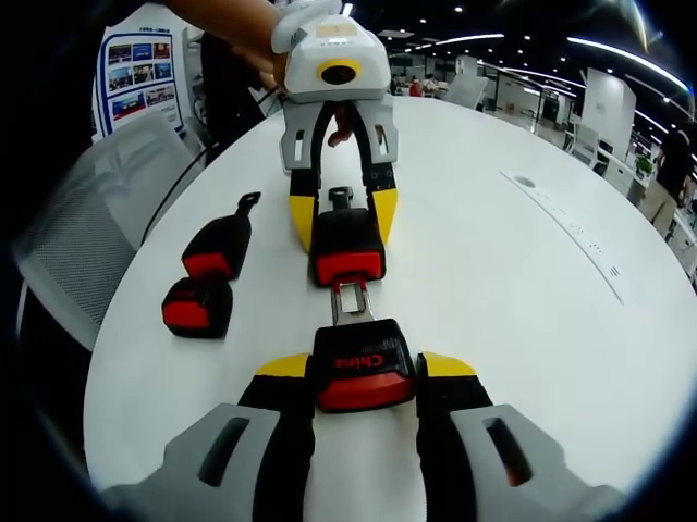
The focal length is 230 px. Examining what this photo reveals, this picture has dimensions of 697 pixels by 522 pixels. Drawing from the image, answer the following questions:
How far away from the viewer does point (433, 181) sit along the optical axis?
0.953ft

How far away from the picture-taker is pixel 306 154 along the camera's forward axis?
169mm

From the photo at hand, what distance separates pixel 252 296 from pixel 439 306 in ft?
0.453

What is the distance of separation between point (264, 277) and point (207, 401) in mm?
108

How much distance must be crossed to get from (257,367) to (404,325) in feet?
0.319

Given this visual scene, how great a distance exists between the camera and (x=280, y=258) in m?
0.193

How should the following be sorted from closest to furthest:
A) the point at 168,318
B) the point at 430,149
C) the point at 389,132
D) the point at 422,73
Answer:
the point at 168,318 → the point at 389,132 → the point at 430,149 → the point at 422,73

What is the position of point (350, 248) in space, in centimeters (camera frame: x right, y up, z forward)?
(-0.4, 0.5, 15.2)

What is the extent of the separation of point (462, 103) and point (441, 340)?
166.5 cm

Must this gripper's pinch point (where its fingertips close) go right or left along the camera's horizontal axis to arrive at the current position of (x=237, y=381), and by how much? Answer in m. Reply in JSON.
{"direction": "left", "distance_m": 0.077}

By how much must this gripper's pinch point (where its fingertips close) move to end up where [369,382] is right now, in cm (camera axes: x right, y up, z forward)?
(0.2, 0.5, -3.3)

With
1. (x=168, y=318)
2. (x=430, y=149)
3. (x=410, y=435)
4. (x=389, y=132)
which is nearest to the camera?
(x=410, y=435)

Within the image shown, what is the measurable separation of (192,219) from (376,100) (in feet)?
0.908

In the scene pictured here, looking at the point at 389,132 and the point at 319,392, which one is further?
the point at 389,132

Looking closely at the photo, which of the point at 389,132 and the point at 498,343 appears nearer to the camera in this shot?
the point at 498,343

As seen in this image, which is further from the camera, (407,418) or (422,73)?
(422,73)

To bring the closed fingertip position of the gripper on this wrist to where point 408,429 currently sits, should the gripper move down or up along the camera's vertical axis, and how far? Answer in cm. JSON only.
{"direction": "down", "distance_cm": 2.8}

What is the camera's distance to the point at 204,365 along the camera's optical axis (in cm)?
11.9

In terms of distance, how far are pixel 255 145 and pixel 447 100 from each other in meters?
1.567

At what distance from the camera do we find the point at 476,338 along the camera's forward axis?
0.129m

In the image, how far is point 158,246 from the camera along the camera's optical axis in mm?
222

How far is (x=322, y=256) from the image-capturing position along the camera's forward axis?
151 mm

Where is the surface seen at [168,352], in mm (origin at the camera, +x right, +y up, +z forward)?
(-145, -74, 122)

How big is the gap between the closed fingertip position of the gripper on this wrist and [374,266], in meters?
0.064

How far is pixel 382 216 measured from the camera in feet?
0.619

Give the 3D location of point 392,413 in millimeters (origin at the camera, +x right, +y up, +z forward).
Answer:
(19, -84, 101)

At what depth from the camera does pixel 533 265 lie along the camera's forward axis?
0.169 m
